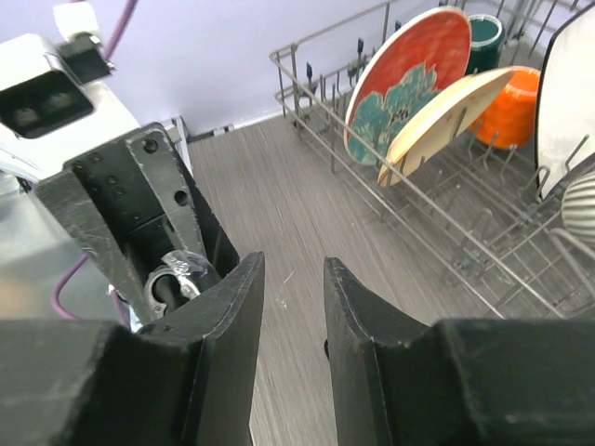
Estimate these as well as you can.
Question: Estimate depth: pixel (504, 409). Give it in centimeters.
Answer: Its depth is about 3.0 cm.

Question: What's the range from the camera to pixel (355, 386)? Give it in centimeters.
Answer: Roughly 6.9 cm from the viewpoint.

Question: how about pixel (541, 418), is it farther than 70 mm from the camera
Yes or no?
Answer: No

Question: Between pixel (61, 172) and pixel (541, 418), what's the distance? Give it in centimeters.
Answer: That's roughly 22.0 cm.

